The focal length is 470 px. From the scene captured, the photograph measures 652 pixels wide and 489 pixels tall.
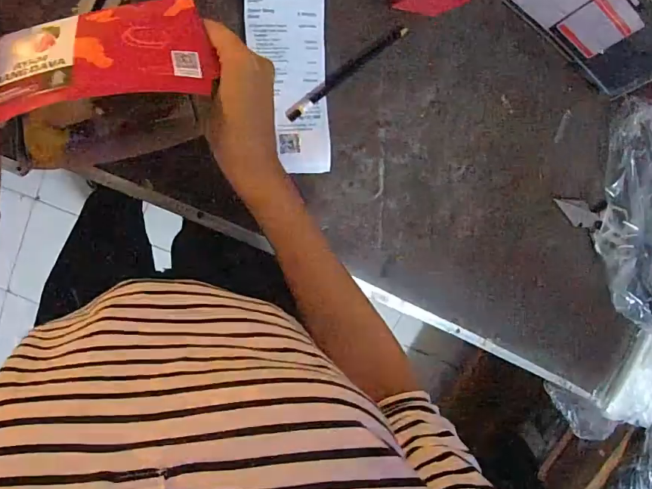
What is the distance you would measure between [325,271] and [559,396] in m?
0.887

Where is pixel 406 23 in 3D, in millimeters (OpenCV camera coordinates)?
(99, -236, 461)

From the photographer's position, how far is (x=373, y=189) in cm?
50.1

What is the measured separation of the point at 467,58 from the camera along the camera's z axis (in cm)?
50.0

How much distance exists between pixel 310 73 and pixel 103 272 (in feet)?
1.214

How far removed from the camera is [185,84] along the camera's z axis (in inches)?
10.83

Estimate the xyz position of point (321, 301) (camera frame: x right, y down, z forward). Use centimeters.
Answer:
(-0.3, 4.1, 33.7)

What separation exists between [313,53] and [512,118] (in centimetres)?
27.3

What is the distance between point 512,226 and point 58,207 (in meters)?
1.061

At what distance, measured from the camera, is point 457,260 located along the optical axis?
0.569 m

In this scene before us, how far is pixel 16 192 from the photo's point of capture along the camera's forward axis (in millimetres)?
1038

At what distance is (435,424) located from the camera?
1.009ft

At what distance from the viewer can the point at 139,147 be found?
377 millimetres

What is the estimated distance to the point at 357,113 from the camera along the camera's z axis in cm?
47.0

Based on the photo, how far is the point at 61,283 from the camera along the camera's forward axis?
0.490m

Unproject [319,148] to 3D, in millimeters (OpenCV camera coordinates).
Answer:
(-4, -96, 465)
